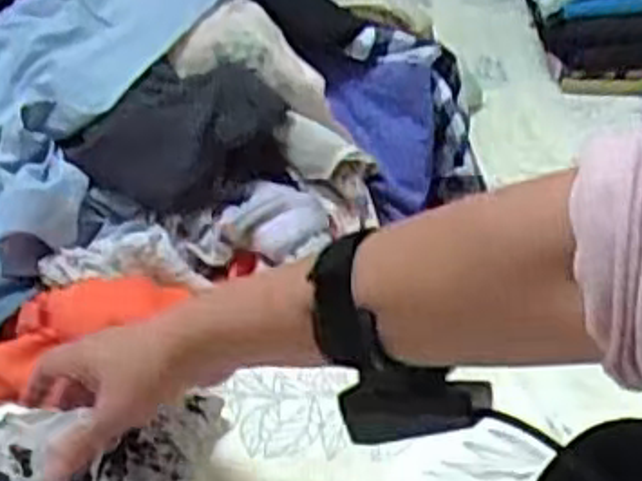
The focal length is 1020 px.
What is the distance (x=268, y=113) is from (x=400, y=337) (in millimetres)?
430

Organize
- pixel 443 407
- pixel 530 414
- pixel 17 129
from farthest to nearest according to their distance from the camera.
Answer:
pixel 17 129 → pixel 530 414 → pixel 443 407

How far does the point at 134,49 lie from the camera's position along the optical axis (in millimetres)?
821

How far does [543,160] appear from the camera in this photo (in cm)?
104.6

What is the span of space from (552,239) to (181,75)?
1.619 feet

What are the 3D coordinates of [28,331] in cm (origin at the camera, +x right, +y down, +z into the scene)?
(-21.2, 6.6, 73.4)

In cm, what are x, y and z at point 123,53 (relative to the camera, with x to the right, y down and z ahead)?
(-15.8, -15.0, 82.1)

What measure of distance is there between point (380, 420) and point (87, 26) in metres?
0.501

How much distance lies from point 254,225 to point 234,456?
191 millimetres

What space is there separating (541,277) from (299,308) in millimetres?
127

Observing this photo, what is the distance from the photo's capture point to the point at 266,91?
32.96 inches

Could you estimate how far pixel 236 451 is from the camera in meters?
0.686

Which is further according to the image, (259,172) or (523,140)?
(523,140)

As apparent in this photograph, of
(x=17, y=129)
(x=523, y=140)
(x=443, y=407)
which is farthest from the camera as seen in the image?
(x=523, y=140)

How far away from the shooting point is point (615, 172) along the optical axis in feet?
1.151

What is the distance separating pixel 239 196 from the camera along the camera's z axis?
837 mm

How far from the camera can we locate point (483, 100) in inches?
45.36

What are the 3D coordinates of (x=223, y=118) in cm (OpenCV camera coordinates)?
(-7.8, -9.7, 81.2)

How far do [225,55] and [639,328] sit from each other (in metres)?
0.564

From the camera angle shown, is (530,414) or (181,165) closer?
(530,414)

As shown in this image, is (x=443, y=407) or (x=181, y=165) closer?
(x=443, y=407)

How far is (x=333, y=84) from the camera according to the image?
885mm

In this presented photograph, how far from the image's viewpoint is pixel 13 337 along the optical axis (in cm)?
76.0
